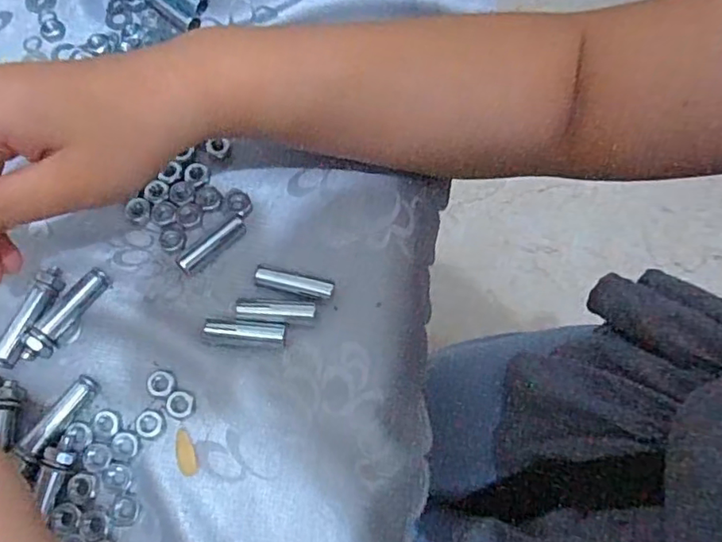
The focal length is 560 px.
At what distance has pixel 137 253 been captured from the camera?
282 mm

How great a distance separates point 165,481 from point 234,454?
0.033m

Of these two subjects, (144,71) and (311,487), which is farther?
(311,487)

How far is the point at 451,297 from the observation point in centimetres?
113.7

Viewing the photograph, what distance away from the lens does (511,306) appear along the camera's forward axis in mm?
1141

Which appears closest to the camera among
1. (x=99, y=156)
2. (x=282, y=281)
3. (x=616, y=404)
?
(x=99, y=156)

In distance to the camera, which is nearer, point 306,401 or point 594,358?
point 306,401

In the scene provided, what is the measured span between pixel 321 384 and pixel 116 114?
0.489 feet

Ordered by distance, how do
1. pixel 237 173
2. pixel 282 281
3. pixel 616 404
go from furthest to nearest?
pixel 616 404 → pixel 237 173 → pixel 282 281

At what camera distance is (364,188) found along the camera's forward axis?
0.310 metres

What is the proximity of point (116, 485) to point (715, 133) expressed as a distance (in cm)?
31.1

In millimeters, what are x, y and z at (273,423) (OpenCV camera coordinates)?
(-42, 72, 258)

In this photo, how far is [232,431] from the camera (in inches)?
9.96

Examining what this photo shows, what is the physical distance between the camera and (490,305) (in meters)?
1.140

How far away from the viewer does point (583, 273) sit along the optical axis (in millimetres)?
1150

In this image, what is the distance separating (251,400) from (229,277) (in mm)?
64

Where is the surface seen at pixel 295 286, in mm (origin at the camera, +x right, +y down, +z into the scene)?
(-33, 8, 274)

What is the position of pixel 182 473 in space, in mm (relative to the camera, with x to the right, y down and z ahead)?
(-81, 92, 241)

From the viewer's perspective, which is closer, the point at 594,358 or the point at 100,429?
the point at 100,429

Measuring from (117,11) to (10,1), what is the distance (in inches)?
2.81

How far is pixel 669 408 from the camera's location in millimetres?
390

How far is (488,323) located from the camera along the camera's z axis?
1127 millimetres

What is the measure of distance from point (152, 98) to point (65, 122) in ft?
0.116
